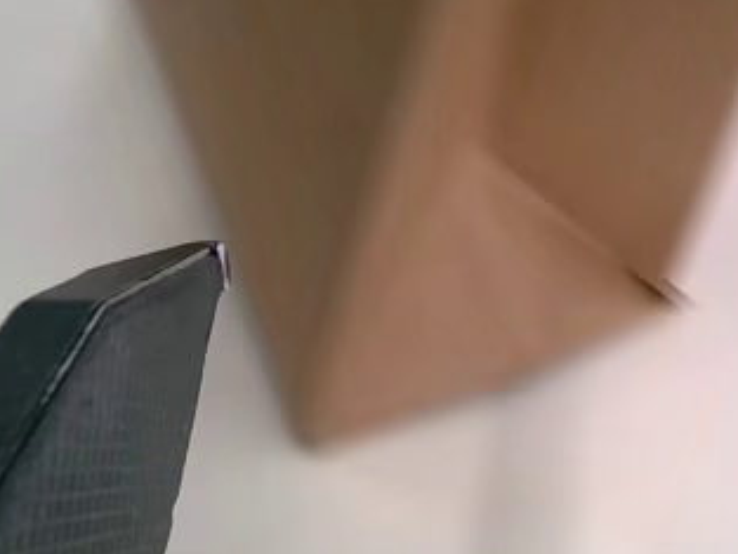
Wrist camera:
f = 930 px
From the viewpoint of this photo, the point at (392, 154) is 14 cm away.
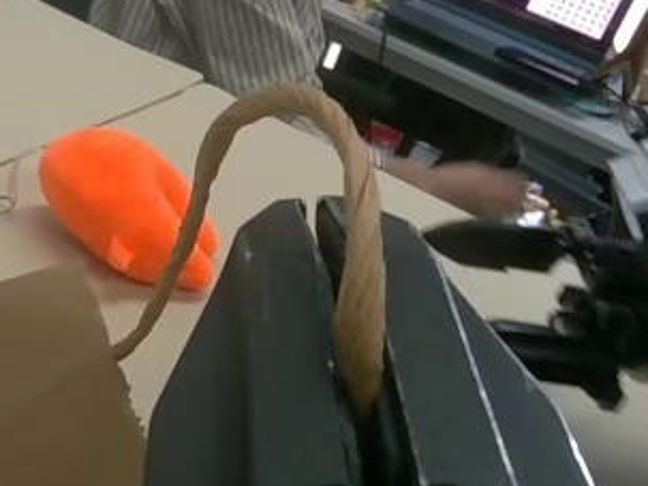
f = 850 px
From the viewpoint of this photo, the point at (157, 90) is 72 cm away.
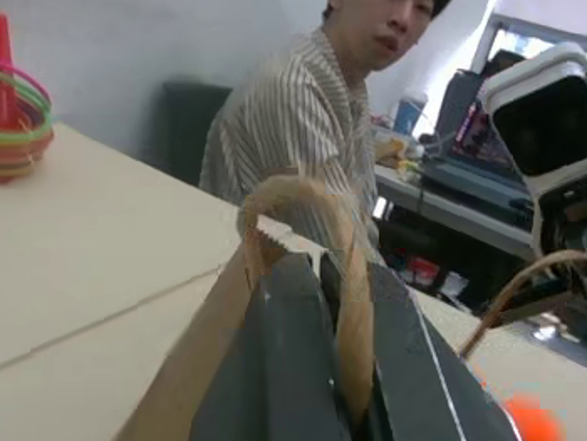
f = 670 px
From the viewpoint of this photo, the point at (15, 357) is 44 cm away.
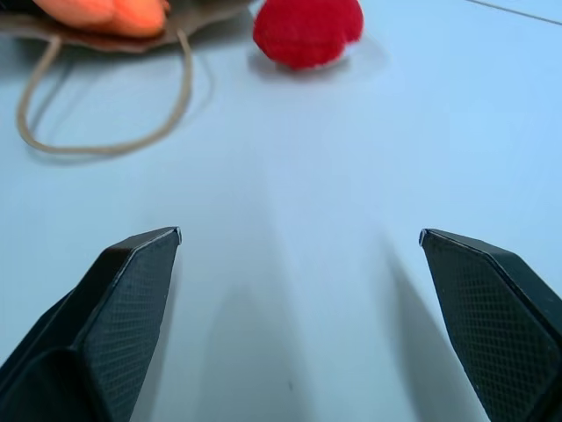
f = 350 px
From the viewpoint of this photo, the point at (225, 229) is 13 cm away.
